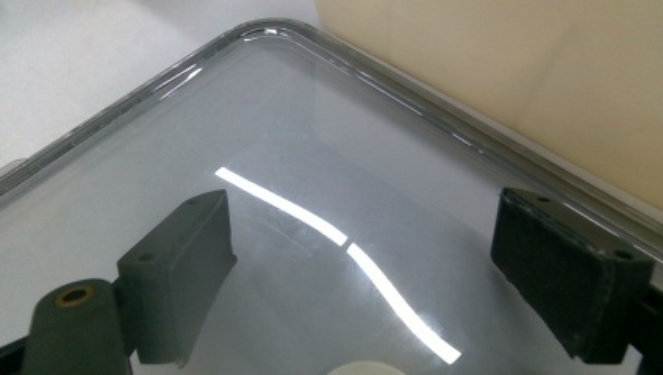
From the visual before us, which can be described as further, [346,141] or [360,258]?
[346,141]

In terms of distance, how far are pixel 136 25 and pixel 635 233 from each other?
229 millimetres

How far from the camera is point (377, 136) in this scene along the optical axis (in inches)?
5.12

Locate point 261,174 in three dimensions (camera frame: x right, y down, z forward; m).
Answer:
(-0.025, -0.005, 0.125)

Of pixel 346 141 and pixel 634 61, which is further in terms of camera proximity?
pixel 346 141

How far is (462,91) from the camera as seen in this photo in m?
0.126

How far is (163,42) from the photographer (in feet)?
0.543

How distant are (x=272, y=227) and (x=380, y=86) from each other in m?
0.073

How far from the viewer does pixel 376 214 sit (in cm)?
11.5

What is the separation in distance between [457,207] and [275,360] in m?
0.074

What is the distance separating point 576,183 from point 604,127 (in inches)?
0.88

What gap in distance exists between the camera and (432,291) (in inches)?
4.00

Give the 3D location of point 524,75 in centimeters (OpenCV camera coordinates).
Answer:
(6.0, -3.4, 10.4)

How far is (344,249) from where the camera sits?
110 millimetres

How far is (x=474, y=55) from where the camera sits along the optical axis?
111mm

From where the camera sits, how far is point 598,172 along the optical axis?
11.0cm

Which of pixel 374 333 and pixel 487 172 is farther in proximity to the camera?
pixel 487 172

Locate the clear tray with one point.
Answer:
(258, 110)
